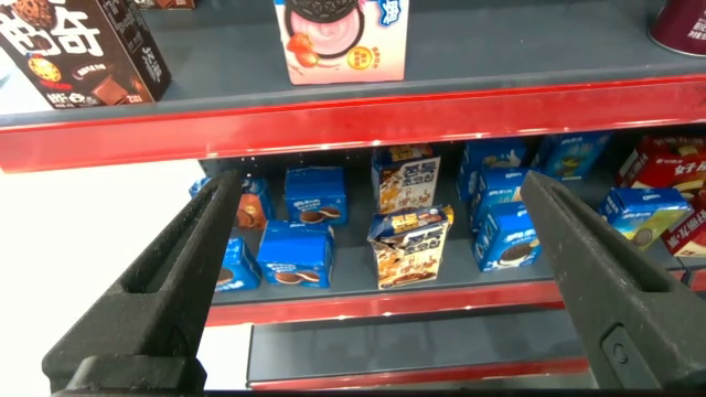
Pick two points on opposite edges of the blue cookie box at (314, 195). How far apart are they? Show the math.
Actual size ≈ 10.4 cm
Edges: (286, 195), (345, 195)
Apparent size = 345 − 286 = 59 px
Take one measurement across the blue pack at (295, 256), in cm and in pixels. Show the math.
Actual size ≈ 10.2 cm
Edges: (293, 284), (298, 223)
Apparent size = √((298 − 293)² + (284 − 223)²) = 61 px
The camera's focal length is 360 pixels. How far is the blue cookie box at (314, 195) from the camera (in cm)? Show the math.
Distance = focal length × actual size / apparent size = 360 × 10.4 / 59 = 63.5 cm
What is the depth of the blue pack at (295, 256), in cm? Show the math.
Distance = focal length × actual size / apparent size = 360 × 10.2 / 61 = 60.2 cm
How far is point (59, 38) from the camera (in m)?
0.244
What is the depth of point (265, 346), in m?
0.955
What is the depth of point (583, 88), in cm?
28.8
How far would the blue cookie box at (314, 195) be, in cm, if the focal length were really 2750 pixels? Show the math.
Distance = focal length × actual size / apparent size = 2750 × 10.4 / 59 = 484.7 cm
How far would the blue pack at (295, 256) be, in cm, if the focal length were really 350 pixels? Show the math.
Distance = focal length × actual size / apparent size = 350 × 10.2 / 61 = 58.5 cm
